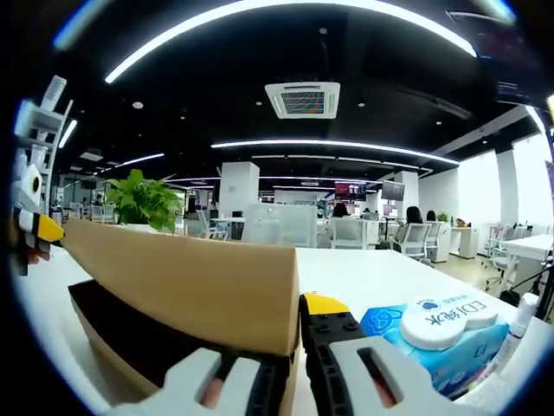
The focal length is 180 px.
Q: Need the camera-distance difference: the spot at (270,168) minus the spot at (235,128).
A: About 1.60 m further away.
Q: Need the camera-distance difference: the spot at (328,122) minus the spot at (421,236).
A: About 0.82 m further away.
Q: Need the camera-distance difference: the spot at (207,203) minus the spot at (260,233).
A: About 3.69 m further away.
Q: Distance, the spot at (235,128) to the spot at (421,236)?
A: My estimate is 3.72 m.
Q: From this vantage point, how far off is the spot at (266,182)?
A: Around 4.68 m.
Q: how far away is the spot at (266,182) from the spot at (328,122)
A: Just about 2.32 m.
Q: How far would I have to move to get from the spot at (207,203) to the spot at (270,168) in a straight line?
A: I'd say 2.03 m.
